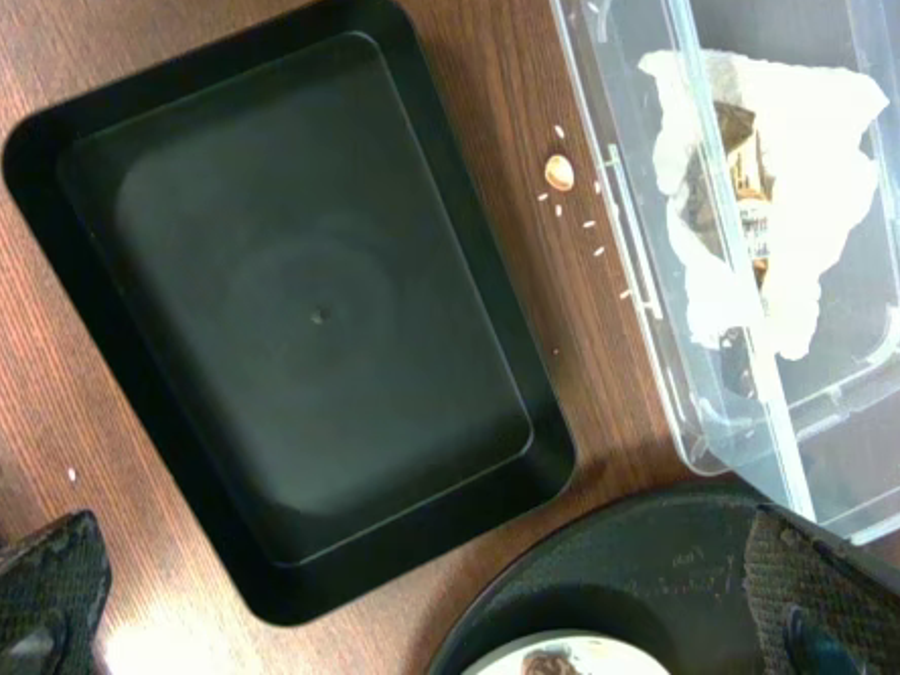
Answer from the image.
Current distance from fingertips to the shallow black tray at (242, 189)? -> 26.9 centimeters.
